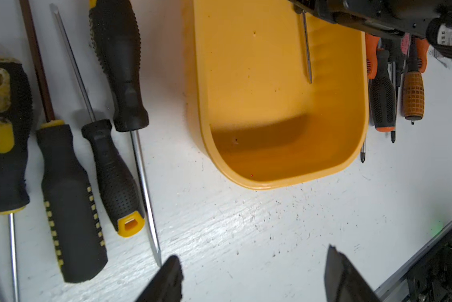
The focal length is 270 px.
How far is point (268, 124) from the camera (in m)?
0.263
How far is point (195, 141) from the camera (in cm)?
22.5
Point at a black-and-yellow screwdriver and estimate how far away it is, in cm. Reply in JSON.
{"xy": [2, 100], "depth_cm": 14.6}
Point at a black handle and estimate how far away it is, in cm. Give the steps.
Pixel: (119, 193)
Edges: (95, 121), (133, 235)
Span in the image = sqrt((133 - 95)**2 + (235 - 121)**2) = 120 px
Real span ~ 7.5 cm
Depth = focal length * real span / span in the image = 270 * 7.5 / 120 = 16.9 cm
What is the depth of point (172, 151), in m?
0.217
